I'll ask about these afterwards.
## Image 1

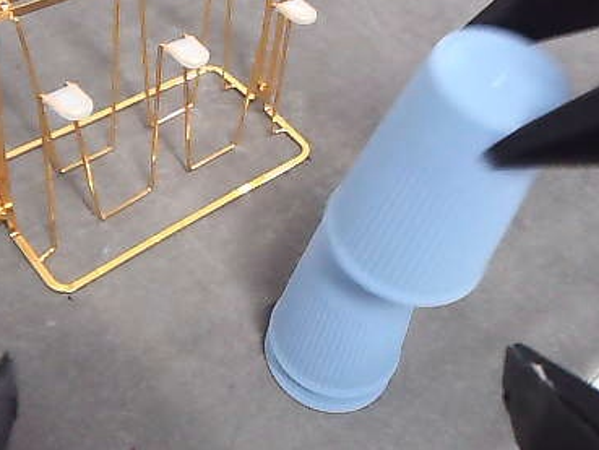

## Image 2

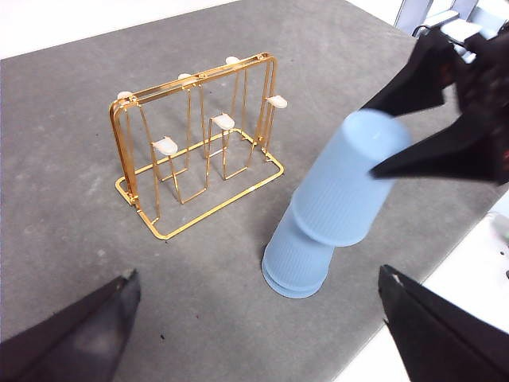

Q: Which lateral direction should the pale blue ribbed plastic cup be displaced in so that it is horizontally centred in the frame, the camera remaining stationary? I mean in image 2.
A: left
